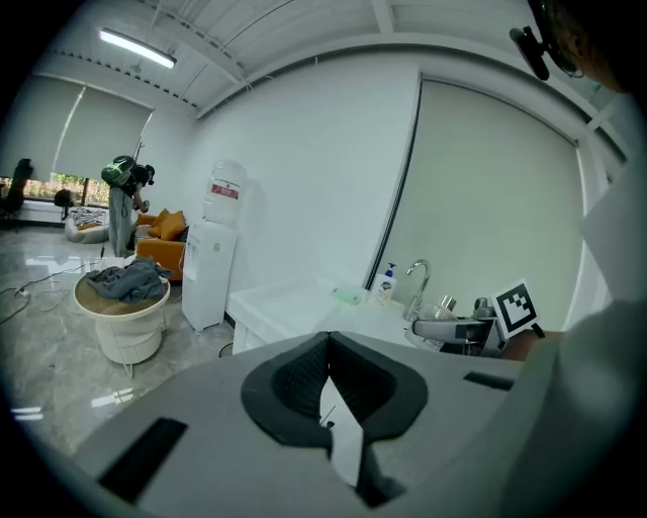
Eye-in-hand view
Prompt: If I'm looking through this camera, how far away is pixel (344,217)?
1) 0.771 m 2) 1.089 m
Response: 1

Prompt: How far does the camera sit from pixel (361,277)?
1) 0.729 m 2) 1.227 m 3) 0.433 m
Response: 1

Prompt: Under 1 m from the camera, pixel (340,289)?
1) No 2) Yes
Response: 2

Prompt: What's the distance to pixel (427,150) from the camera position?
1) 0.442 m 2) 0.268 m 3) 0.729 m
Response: 3

